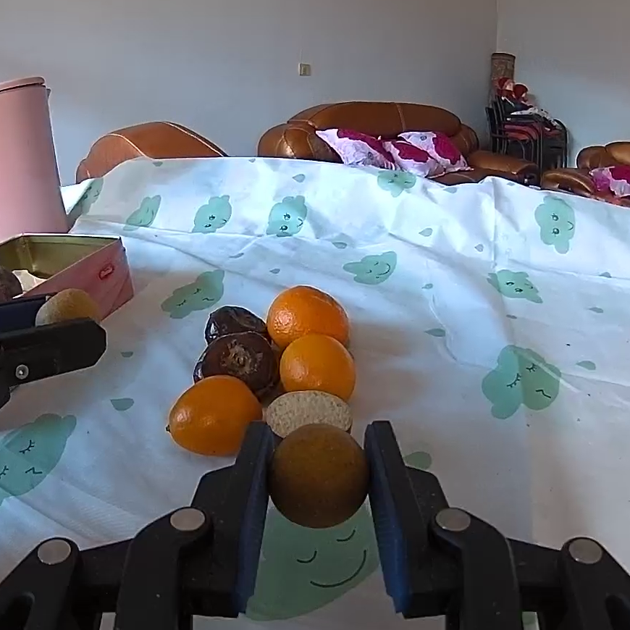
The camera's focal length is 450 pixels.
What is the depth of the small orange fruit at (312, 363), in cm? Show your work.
Physical size ~ 3.6 cm
Endpoints: (281, 359), (355, 370)
Size in pixels = sqrt((355 - 281)**2 + (370 - 359)**2) = 75 px
Depth = focal length * physical size / size in pixels = 450 * 3.6 / 75 = 21.6 cm
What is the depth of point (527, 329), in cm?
27.9
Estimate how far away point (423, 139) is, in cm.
294.1
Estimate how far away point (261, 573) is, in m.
0.137
